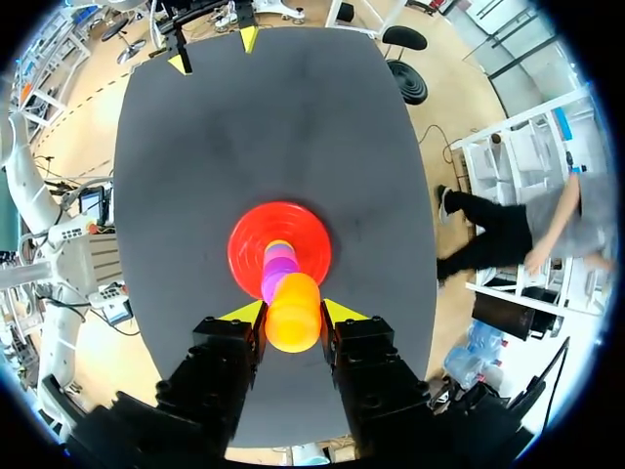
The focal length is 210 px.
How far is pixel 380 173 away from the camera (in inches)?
14.15

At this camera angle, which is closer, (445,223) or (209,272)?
(209,272)

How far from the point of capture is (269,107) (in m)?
0.340

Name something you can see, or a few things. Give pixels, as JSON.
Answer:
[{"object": "orange cylinder", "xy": [293, 313]}]

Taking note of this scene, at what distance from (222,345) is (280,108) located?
1.259 feet

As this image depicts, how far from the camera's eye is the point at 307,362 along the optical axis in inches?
13.81

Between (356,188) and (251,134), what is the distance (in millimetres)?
214

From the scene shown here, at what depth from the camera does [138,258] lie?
31.9cm

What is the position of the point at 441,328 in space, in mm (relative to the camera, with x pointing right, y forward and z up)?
(1107, 1203, -790)

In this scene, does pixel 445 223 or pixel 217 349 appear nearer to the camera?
pixel 217 349

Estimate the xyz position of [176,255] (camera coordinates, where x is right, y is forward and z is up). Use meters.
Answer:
(-0.229, 0.328, -0.050)

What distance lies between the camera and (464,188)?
1.174 metres

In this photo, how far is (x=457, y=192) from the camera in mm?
1050

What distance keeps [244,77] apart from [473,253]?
128.7 centimetres

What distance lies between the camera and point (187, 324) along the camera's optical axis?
329 mm

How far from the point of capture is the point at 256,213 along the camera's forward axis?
321mm

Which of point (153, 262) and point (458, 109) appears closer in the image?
point (153, 262)

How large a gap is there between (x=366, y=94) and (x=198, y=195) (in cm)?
39.3
